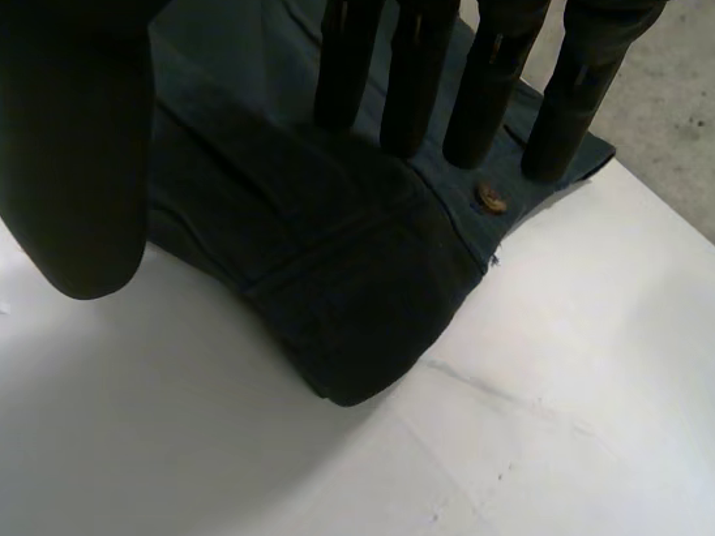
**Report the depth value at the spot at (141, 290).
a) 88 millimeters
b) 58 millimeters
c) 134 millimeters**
c

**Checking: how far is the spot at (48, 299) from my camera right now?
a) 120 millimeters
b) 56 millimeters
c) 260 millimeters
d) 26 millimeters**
a

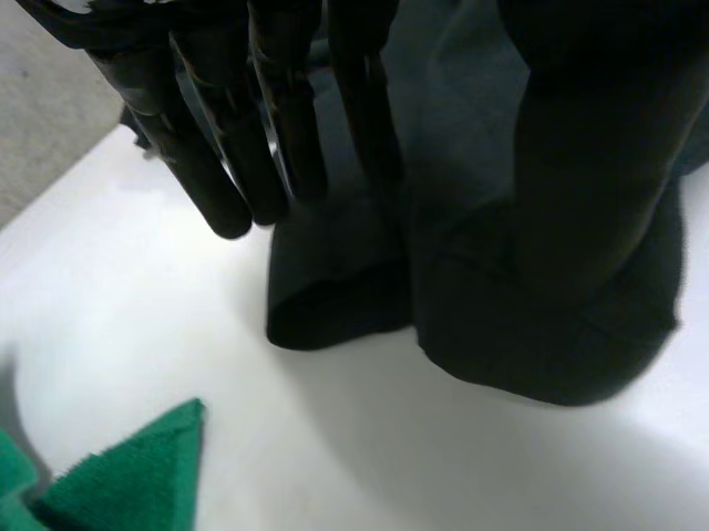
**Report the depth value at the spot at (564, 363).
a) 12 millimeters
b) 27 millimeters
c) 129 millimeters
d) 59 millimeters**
c

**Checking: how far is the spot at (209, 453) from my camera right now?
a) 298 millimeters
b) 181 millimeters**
b

